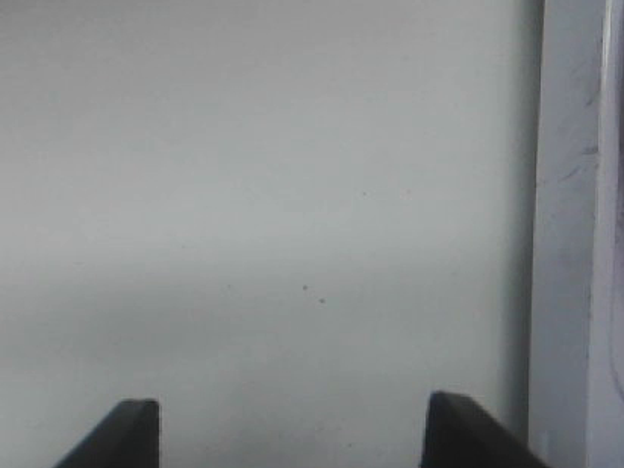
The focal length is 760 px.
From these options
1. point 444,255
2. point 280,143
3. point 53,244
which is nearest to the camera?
point 53,244

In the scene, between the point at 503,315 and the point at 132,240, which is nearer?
the point at 132,240

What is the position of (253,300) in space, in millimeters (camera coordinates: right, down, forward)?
(-19, 21, 241)

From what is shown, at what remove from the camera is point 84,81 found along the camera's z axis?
0.219m

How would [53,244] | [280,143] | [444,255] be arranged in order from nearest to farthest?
[53,244] → [280,143] → [444,255]

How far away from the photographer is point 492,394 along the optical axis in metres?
0.276

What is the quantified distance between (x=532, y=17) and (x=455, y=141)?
5.2cm

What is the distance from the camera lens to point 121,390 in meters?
0.228

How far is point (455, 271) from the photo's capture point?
0.267 meters

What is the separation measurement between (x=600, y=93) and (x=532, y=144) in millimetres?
47

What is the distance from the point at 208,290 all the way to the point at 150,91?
63 mm

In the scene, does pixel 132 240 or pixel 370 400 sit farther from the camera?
pixel 370 400

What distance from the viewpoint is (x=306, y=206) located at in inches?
9.66

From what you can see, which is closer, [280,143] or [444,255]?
[280,143]

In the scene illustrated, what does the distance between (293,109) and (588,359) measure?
0.388 ft

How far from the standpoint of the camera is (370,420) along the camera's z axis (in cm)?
25.9

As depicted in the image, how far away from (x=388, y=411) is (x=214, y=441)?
0.203ft

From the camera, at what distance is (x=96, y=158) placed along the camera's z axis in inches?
8.71

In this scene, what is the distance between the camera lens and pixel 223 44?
232mm

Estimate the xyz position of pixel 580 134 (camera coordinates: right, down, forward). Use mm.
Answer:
(82, -30, 235)

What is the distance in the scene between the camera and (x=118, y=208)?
0.224 meters

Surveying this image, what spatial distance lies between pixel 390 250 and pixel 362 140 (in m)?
0.038

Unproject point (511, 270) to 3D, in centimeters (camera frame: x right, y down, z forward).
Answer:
(7.1, 1.3, 27.4)
